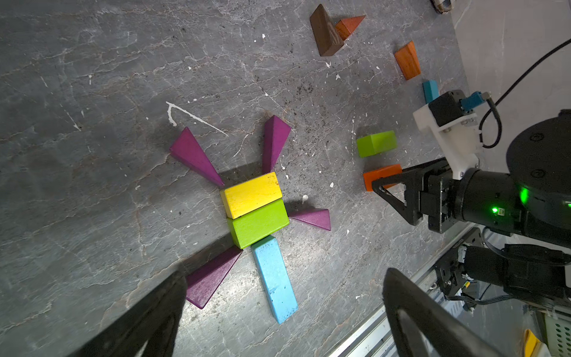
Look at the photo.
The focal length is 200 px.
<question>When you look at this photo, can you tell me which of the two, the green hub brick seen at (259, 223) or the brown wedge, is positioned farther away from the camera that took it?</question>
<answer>the brown wedge</answer>
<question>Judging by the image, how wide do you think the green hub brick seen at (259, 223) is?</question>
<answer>29 mm</answer>
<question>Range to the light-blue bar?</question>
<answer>228 mm</answer>
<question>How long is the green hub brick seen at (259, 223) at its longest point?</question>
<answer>62 mm</answer>
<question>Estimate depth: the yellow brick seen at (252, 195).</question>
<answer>210 mm</answer>
